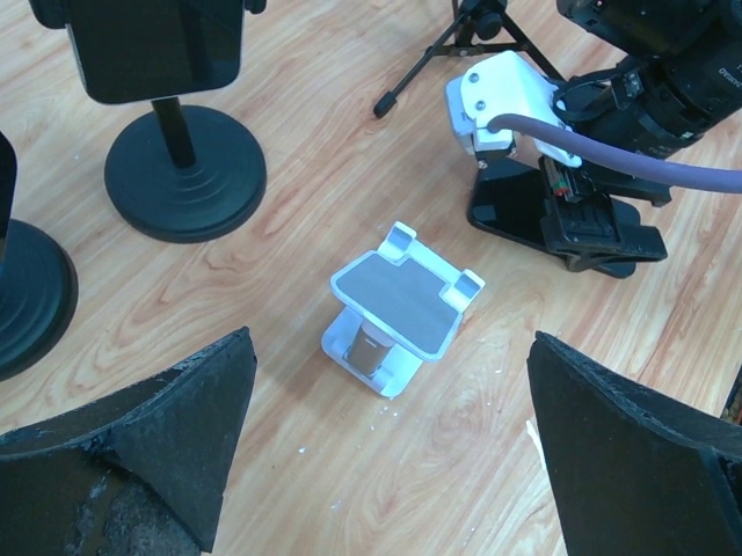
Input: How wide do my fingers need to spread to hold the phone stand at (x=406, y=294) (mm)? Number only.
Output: 65
